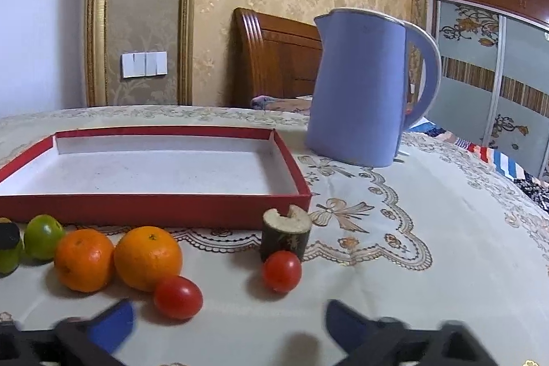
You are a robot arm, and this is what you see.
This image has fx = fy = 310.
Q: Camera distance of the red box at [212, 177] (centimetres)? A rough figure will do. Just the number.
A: 33
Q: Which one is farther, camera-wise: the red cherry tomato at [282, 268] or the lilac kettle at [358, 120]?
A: lilac kettle
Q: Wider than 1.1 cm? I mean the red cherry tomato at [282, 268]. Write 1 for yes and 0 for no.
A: 1
